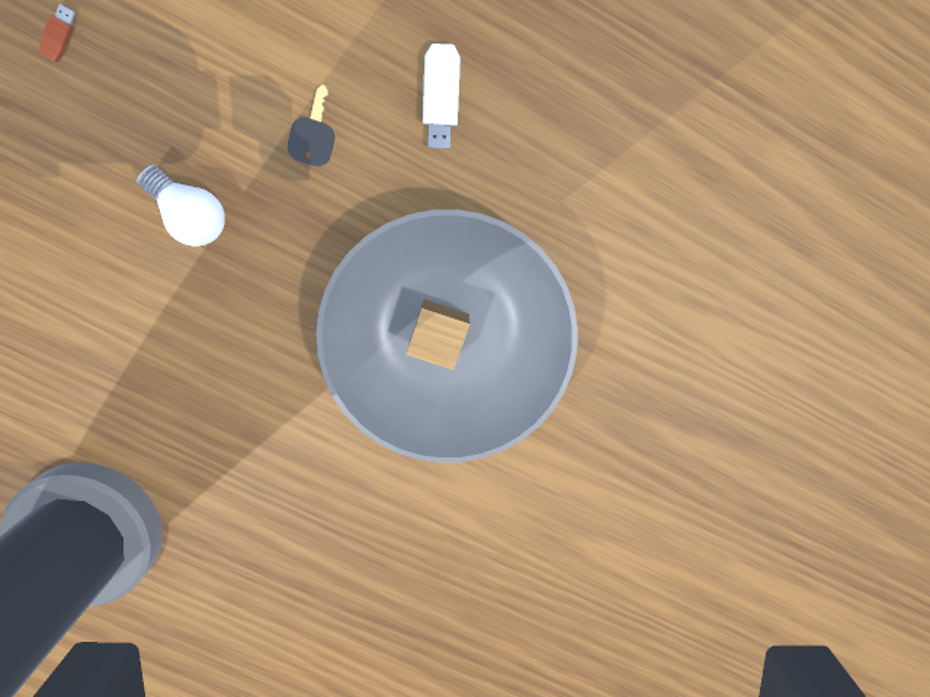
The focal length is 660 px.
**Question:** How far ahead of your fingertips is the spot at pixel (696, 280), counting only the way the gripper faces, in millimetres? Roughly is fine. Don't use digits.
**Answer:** Two hundred eighty-nine millimetres

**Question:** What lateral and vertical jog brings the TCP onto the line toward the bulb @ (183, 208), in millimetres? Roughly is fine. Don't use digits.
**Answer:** One hundred forty-one millimetres to the left, then sixty-one millimetres up

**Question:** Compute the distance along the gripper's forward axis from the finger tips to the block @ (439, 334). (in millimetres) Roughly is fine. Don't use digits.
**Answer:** Two hundred fifty-seven millimetres

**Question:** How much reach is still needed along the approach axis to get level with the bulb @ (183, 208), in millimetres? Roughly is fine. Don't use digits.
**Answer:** Two hundred fifty-eight millimetres

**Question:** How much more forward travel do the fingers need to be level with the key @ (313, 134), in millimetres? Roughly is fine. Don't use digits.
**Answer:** Two hundred eighty-six millimetres

